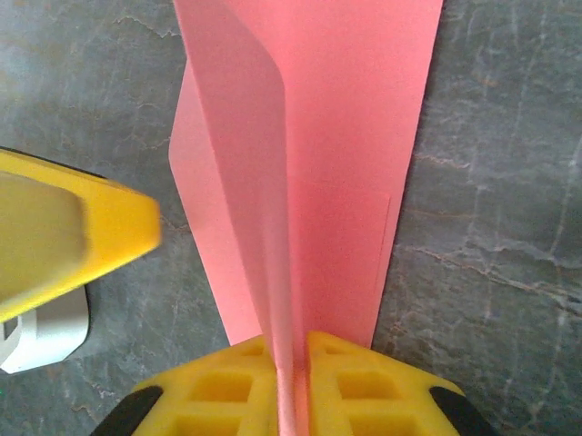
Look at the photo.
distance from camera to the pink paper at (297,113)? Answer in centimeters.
10.4 cm
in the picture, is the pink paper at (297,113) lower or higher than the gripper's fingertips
higher
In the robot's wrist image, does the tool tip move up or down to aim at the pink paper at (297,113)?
up
